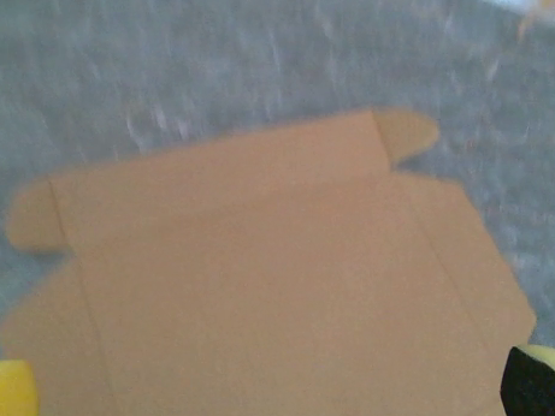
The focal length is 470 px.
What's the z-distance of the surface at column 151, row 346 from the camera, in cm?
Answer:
Approx. 21.7 centimetres.
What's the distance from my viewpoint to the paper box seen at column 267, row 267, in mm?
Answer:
Approx. 250 millimetres.
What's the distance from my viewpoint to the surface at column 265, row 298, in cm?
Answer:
Approx. 24.3 centimetres.
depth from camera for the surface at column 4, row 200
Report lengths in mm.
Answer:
Approx. 221 millimetres.
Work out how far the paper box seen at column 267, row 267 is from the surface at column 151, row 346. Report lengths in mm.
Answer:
Approx. 70 millimetres.
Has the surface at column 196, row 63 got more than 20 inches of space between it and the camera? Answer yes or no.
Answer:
No.
